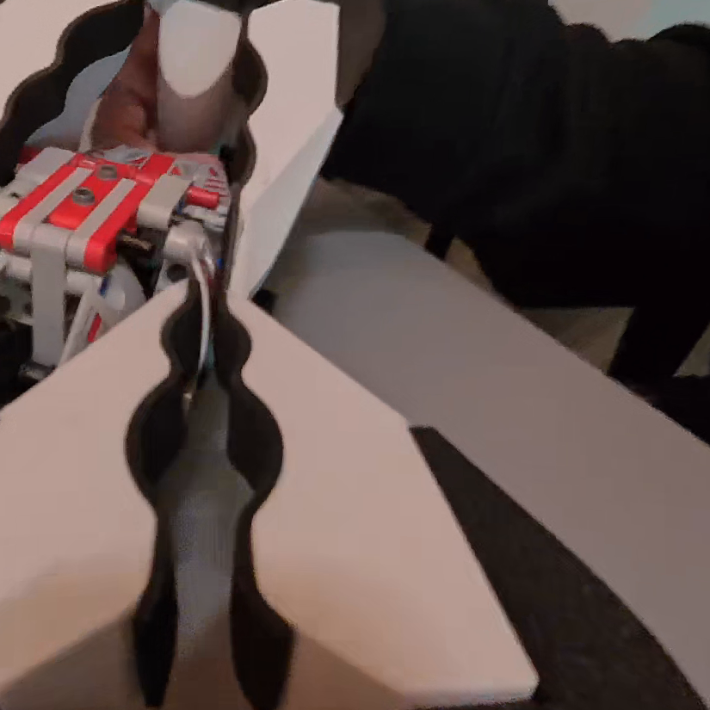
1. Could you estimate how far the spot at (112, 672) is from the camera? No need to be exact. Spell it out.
six centimetres
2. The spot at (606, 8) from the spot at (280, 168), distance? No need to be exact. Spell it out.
two hundred eighty-two centimetres
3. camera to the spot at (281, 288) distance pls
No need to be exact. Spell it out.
thirty centimetres
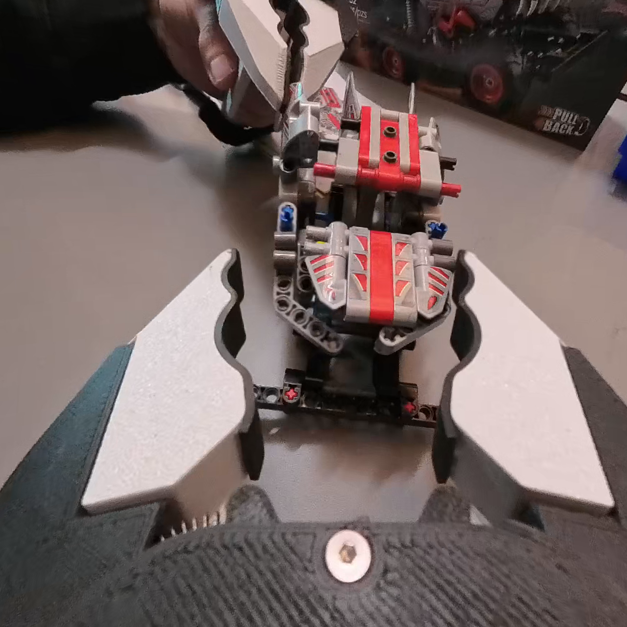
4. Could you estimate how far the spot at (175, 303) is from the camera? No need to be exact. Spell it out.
eleven centimetres
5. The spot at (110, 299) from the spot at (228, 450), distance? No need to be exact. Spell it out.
eighteen centimetres
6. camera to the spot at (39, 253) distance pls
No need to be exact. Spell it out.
twenty-four centimetres
